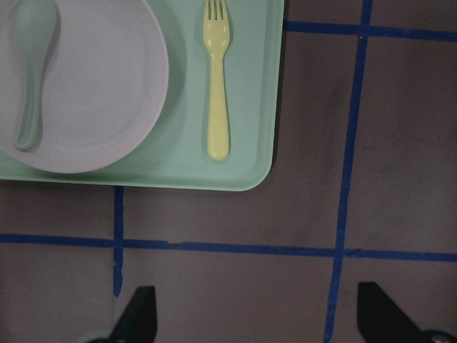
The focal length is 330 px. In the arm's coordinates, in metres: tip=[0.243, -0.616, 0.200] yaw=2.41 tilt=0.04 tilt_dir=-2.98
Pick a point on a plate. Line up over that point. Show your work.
Plate: pixel (105, 83)
Spot straight below the gripper: (238, 213)
Gap right in the image ≈ -0.131 m
Gap up in the image ≈ 0.137 m
Image right, in the arm's axes = (cos(yaw), sin(yaw)) = (cos(2.41), sin(2.41)) = (-0.744, 0.668)
Image up, in the arm's axes = (-sin(yaw), cos(yaw)) = (-0.668, -0.744)
Move = gap right · image right + gap up · image up = -0.131 · (-0.744, 0.668) + 0.137 · (-0.668, -0.744) = (0.006, -0.189) m
Goal = tip + move = (0.243, -0.616) + (0.006, -0.189) = (0.249, -0.805) m
Length of the move = √(0.006² + (-0.189)²) = 0.189 m
Lined up before moving (within 0.02 m)? 0.189 ≥ 0.02, so no
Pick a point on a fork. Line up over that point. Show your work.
Fork: pixel (216, 28)
Spot straight below the gripper: (238, 213)
Gap right in the image ≈ -0.018 m
Gap up in the image ≈ 0.186 m
Image right, in the arm's axes = (cos(yaw), sin(yaw)) = (cos(2.41), sin(2.41)) = (-0.744, 0.668)
Image up, in the arm's axes = (-sin(yaw), cos(yaw)) = (-0.668, -0.744)
Move = gap right · image right + gap up · image up = -0.018 · (-0.744, 0.668) + 0.186 · (-0.668, -0.744) = (-0.111, -0.150) m
Goal = tip + move = (0.243, -0.616) + (-0.111, -0.150) = (0.132, -0.766) m
Length of the move = √((-0.111)² + (-0.150)²) = 0.187 m
Lined up before moving (within 0.02 m)? 0.187 ≥ 0.02, so no
